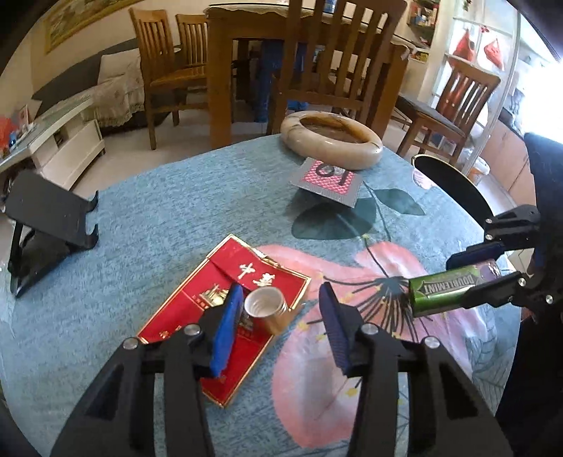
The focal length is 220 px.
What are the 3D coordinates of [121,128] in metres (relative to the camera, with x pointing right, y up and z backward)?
(-1.275, 0.836, -1.209)

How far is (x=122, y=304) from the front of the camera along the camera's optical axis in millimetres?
113

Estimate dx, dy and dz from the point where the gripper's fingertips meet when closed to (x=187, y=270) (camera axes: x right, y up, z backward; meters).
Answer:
(-0.066, 0.009, -0.008)

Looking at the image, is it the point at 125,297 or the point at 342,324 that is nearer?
the point at 342,324

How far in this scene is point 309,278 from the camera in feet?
0.444

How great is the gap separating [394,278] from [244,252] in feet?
0.385

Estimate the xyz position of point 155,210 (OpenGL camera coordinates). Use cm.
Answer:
(-11.2, 2.1, -16.7)

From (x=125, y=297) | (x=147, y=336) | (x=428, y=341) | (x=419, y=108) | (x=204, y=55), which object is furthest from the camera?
(x=204, y=55)

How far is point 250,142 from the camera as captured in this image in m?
0.258

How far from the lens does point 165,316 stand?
99 mm

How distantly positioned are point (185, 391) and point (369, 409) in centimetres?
5.2

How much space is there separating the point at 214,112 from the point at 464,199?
3.046 ft

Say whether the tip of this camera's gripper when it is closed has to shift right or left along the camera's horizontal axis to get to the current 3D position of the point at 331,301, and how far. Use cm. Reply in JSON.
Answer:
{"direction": "right", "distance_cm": 2.4}

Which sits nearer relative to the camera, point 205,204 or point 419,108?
point 205,204

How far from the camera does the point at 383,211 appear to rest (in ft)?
0.661

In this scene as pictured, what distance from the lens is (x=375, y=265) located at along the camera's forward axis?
16.0 cm

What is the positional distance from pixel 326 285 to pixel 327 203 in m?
0.105

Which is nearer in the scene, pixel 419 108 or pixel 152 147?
pixel 419 108

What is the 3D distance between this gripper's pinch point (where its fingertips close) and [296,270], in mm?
25

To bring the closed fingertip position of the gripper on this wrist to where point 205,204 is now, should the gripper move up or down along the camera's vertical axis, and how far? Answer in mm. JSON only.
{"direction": "up", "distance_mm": 61}

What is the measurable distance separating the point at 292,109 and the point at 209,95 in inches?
33.42

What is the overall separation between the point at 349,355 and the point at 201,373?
5.3 cm

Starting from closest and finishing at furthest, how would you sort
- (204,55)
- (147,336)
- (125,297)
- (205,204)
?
(147,336), (125,297), (205,204), (204,55)

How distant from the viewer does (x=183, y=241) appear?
15.3 cm

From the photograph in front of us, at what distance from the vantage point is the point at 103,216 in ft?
0.493

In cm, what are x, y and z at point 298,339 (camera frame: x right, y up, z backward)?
(1.0, -6.5, -12.1)

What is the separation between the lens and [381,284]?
14.9 cm
